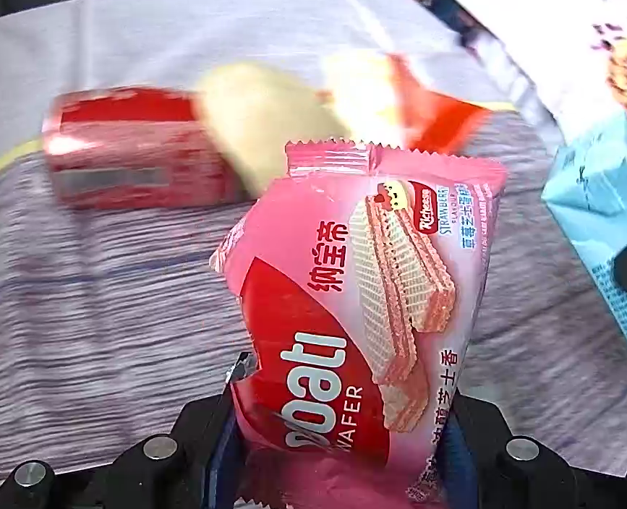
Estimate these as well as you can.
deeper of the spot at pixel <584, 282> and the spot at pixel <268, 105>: spot at pixel <584, 282>
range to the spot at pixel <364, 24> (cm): 37.0
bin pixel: no bin visible
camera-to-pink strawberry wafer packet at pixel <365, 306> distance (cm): 8.2
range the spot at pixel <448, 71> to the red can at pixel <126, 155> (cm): 28.5
